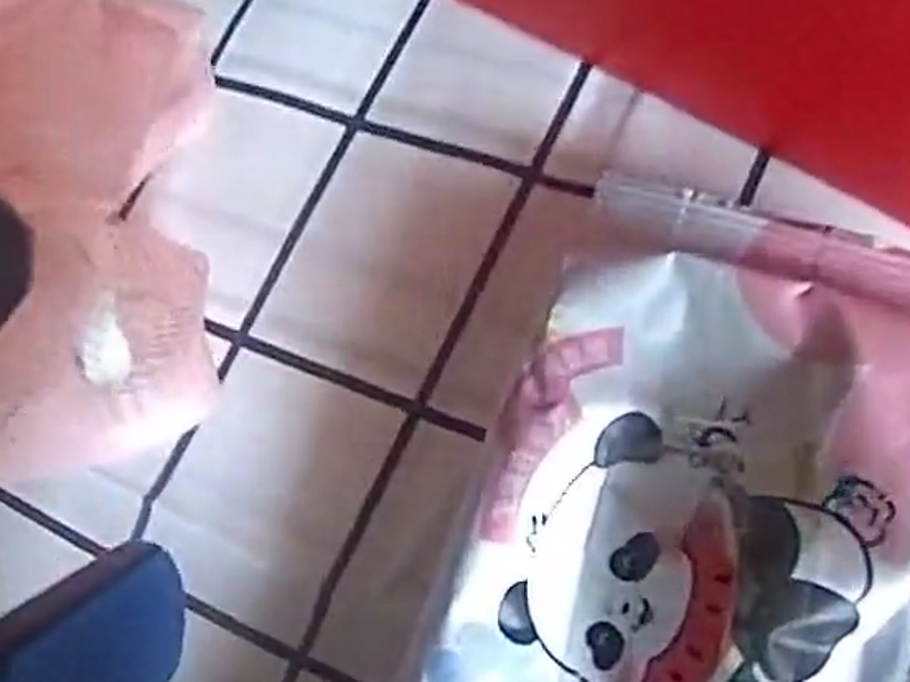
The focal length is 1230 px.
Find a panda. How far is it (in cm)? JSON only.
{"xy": [701, 593], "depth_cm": 16.5}
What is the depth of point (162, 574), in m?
0.119
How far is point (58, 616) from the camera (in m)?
0.101
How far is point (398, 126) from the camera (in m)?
0.227
